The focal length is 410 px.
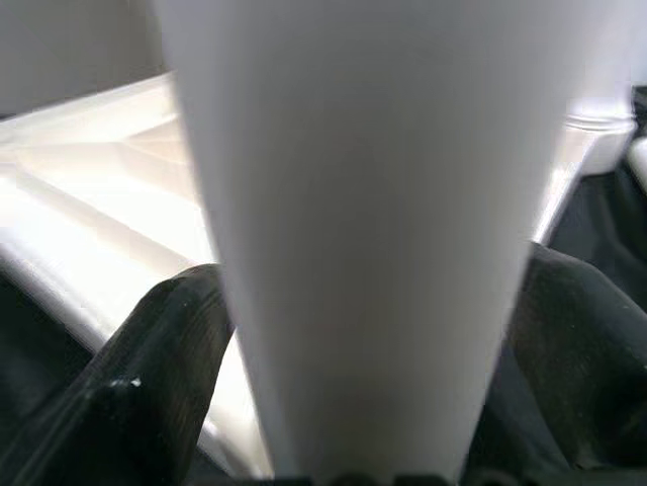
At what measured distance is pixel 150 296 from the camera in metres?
0.070

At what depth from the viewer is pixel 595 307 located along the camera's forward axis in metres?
0.065

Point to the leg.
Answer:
[364,233]

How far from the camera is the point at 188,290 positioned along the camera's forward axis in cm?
7.3

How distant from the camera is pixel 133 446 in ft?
0.184

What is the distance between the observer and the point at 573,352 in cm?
6.5

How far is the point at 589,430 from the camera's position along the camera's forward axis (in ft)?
0.210

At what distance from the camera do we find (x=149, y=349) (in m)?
0.061

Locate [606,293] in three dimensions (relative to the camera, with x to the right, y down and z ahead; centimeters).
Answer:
(4.9, 0.9, 7.0)

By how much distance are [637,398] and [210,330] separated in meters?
0.066

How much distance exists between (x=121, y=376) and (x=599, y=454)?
76mm

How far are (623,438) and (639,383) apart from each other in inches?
0.50

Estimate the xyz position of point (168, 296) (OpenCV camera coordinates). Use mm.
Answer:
(-27, 10, 69)

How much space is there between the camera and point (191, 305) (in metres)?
0.071
